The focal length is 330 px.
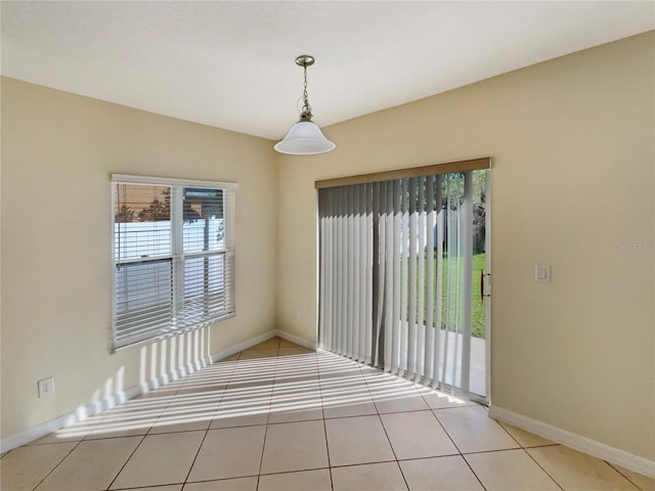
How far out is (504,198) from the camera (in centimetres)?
235

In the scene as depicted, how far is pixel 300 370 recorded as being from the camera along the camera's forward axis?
3277 mm

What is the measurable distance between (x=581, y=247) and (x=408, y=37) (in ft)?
5.36

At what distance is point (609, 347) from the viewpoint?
6.45ft

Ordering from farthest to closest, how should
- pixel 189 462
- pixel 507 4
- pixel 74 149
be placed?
pixel 74 149, pixel 189 462, pixel 507 4

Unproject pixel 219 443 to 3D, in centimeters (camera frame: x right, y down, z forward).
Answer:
(-73, 134, 222)

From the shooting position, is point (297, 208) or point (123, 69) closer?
point (123, 69)

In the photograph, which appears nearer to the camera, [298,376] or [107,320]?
[107,320]

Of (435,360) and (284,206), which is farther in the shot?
(284,206)

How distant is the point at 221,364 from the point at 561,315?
305 cm

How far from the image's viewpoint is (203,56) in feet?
6.43

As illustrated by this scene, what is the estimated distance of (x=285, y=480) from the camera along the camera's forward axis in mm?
1887

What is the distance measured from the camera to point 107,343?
2.65 meters

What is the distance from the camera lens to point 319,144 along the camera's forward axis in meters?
1.83

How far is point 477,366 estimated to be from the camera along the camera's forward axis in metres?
2.70

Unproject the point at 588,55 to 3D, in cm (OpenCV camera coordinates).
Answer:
(158, -114, 197)

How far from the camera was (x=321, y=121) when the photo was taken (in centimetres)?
326

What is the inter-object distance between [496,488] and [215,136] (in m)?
3.60

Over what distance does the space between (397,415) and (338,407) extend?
467 mm

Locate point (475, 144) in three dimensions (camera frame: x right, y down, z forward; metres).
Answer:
(1.11, -0.75, 2.45)

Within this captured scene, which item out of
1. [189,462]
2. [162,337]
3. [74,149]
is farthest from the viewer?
[162,337]

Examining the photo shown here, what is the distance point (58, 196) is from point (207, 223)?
1245 mm

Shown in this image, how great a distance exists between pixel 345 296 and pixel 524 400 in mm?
1765
